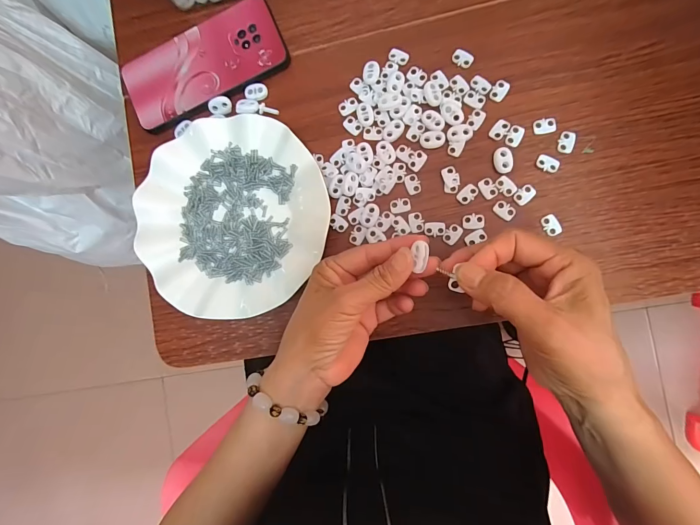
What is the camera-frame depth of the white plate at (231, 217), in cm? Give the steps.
Edge pixels: (234, 115), (234, 319)
Actual size parallel to the image plane ≈ 19.4 cm
Apparent size = 319 − 115 = 204 px
Focal length ≈ 340 px
Distance = focal length × actual size ÷ apparent size = 340 × 19.4 ÷ 204 = 32.3 cm
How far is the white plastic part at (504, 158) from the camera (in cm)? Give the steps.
Edge pixels: (503, 146), (503, 174)
Actual size parallel to the image plane ≈ 2.5 cm
Apparent size = 174 − 146 = 28 px
Distance = focal length × actual size ÷ apparent size = 340 × 2.5 ÷ 28 = 30.4 cm
